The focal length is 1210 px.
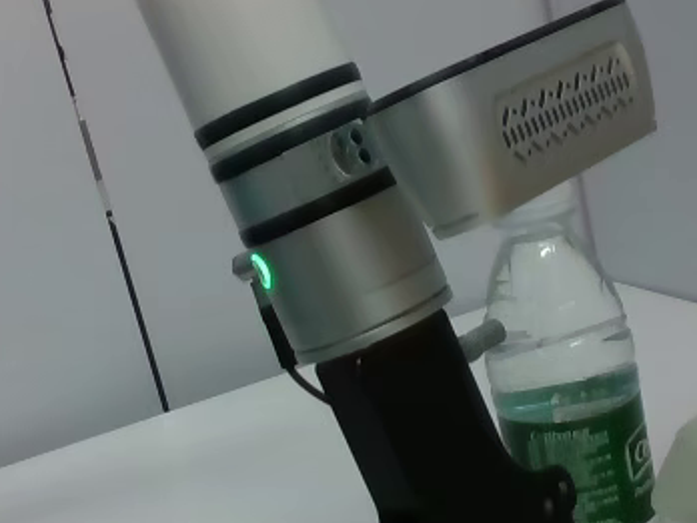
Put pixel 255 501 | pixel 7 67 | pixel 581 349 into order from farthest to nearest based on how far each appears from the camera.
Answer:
1. pixel 7 67
2. pixel 255 501
3. pixel 581 349

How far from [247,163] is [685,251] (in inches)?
21.59

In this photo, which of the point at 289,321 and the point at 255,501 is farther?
the point at 255,501

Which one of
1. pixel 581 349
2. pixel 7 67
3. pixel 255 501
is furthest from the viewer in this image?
pixel 7 67

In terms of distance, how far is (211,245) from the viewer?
2.942 ft

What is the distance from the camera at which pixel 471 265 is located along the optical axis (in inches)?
37.36

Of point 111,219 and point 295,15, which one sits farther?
point 111,219

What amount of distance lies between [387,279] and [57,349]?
21.84 inches

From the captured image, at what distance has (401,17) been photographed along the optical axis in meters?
0.895

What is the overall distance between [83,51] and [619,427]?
0.518 meters

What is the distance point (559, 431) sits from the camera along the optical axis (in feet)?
1.567

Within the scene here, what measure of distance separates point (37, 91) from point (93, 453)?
0.830 ft

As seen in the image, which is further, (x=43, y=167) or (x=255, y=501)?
(x=43, y=167)

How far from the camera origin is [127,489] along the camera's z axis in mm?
735

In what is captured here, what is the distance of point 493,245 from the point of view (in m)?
0.948

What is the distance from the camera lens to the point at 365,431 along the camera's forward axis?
1.230ft

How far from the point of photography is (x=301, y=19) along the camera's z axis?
36.4 centimetres

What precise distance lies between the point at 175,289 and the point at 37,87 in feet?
0.568

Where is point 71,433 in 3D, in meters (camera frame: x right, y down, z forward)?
(-0.203, 0.126, 0.881)

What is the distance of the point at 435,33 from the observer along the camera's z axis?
2.961ft

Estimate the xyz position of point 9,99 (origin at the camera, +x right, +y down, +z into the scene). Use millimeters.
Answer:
(-233, -111, 839)

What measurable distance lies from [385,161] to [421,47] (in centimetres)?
56.1

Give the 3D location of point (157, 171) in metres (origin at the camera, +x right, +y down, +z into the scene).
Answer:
(-0.138, -0.065, 0.877)
